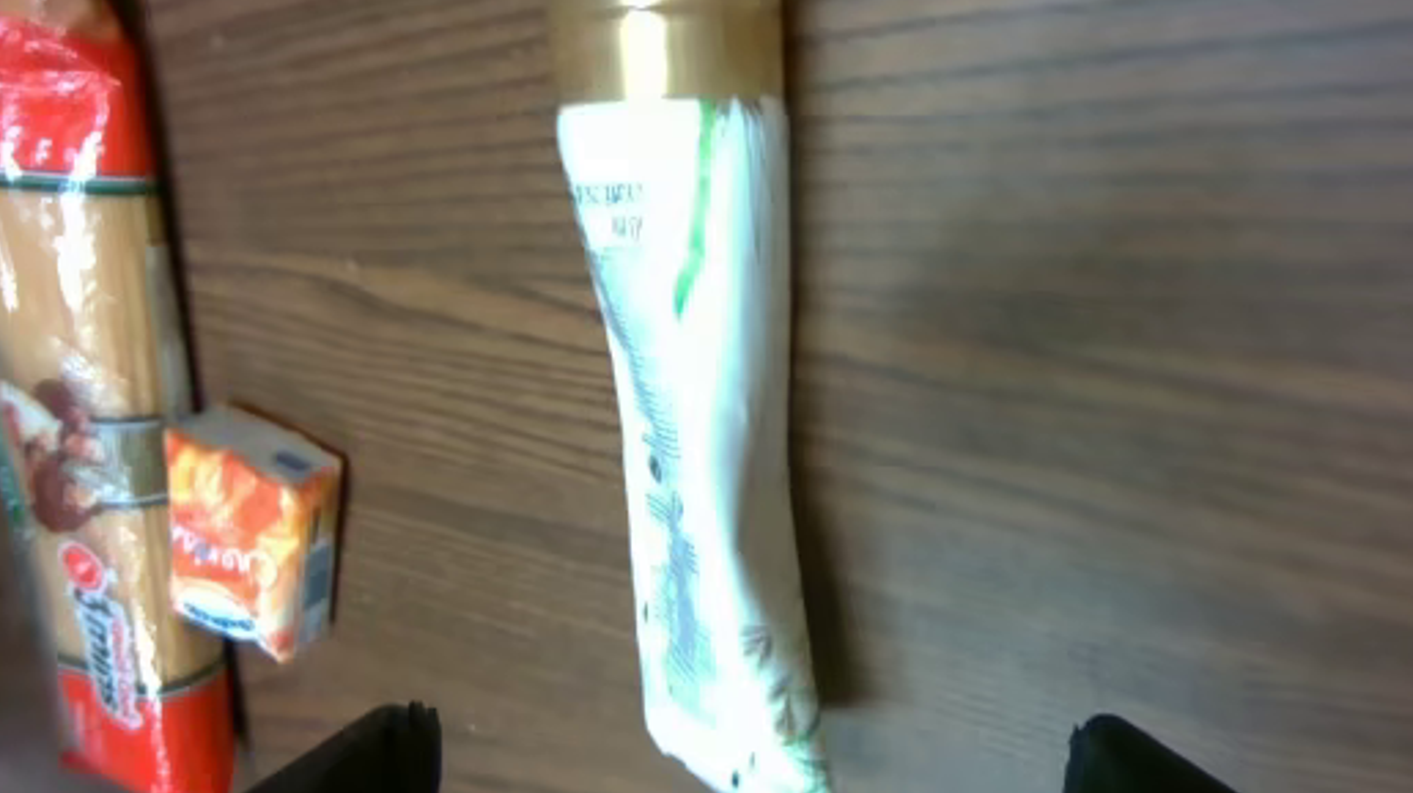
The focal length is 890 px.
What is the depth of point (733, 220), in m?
0.177
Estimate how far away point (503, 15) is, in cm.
22.2
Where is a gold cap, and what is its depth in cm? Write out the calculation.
Position in the image: (665, 17)
Edges: (553, 28), (778, 21)
Span in the image = sqrt((778 - 553)^2 + (28 - 21)^2) = 225 px
Actual span: about 4.5 cm
Distance = focal length * actual span / span in the image = 890 * 4.5 / 225 = 17.8 cm
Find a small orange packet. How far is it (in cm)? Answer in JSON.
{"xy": [251, 473], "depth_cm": 27.2}
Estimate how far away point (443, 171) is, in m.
0.243
